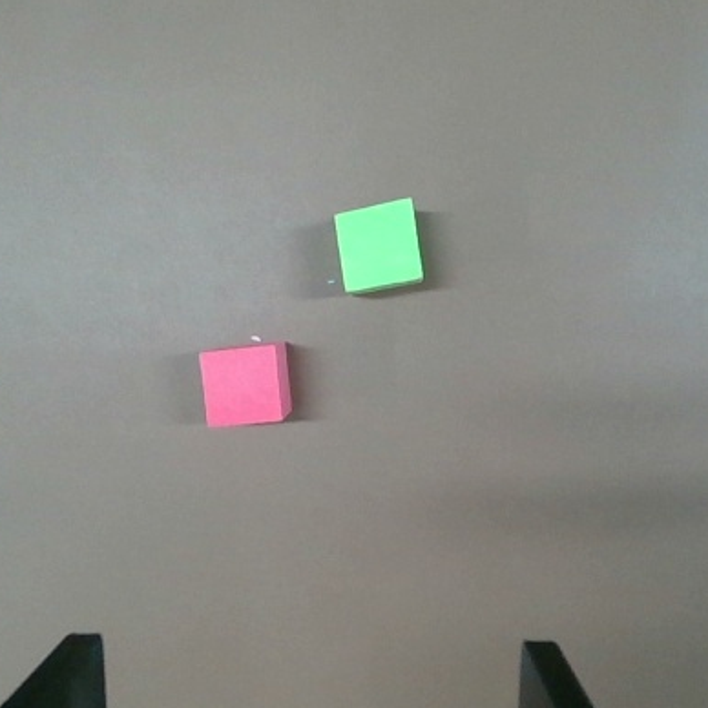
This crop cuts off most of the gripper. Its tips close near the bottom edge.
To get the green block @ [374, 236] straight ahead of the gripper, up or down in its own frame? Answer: up
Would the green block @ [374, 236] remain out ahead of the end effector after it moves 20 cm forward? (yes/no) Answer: Yes.
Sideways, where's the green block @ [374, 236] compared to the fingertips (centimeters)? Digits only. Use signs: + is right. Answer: 2.2
